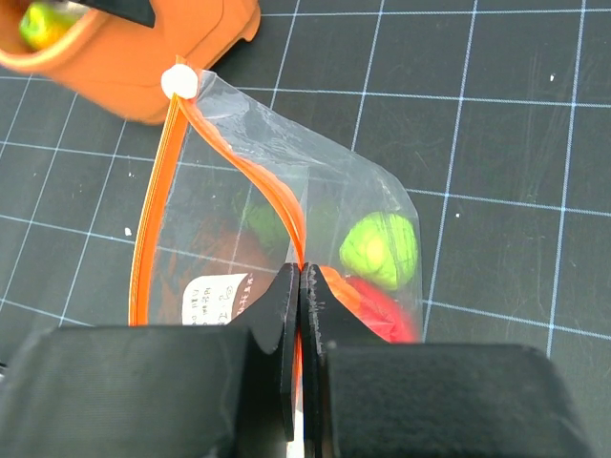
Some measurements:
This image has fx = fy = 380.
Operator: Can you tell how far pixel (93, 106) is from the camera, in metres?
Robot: I'd estimate 0.529 metres.
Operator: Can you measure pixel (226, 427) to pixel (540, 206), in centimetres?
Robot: 39.4 centimetres or so.
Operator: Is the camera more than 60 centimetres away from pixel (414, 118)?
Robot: no
